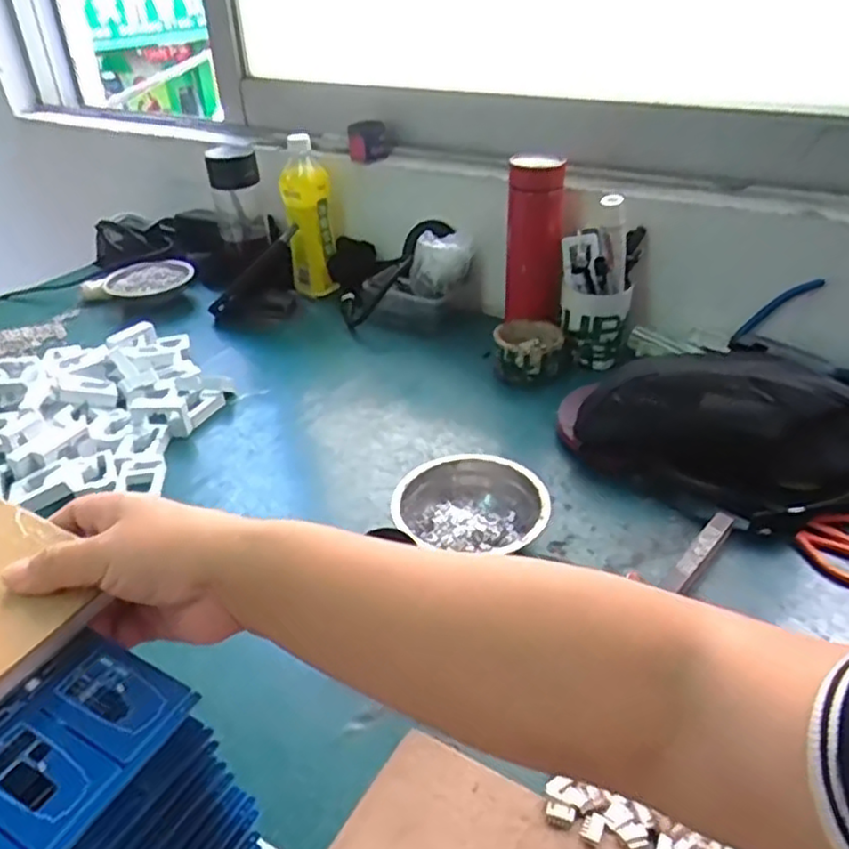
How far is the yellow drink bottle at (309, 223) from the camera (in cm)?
101.6
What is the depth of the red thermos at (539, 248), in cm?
83.2
